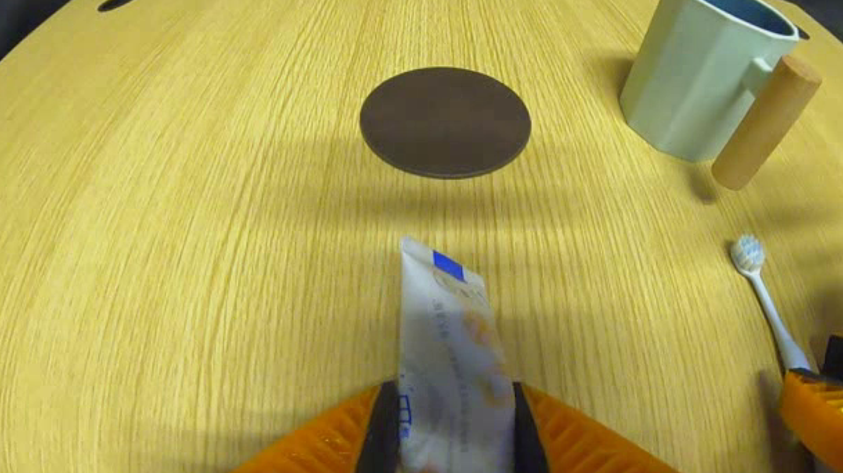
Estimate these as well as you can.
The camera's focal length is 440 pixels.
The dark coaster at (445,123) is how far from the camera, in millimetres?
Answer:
Roughly 214mm from the viewpoint.
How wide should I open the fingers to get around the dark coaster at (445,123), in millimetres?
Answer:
Just about 86mm.
